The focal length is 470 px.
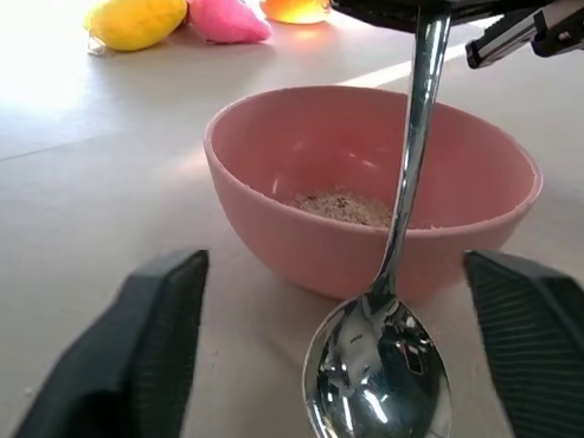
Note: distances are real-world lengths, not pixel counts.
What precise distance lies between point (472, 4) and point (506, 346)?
0.097 metres

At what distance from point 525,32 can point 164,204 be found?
0.187 meters

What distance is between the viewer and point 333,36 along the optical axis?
614 mm

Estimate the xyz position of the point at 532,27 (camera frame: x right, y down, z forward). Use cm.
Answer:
(8.3, -6.6, 16.4)

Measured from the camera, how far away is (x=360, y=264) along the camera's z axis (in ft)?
0.508

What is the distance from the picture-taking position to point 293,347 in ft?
0.602

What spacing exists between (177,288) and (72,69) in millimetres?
438

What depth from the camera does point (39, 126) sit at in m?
0.332

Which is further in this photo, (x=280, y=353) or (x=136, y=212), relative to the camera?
(x=136, y=212)

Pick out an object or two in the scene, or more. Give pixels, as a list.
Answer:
- shiny spoon (378, 387)

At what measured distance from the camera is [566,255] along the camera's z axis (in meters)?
0.252

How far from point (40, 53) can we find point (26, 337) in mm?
399

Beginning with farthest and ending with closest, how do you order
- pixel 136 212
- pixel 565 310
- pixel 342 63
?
pixel 342 63 → pixel 136 212 → pixel 565 310

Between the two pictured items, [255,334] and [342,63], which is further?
[342,63]

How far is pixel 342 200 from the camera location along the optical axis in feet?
0.850

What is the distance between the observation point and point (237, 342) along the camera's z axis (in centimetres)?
18.4

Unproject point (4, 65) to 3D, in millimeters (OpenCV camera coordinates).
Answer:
(-269, -144, 439)

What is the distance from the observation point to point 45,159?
29.4 cm
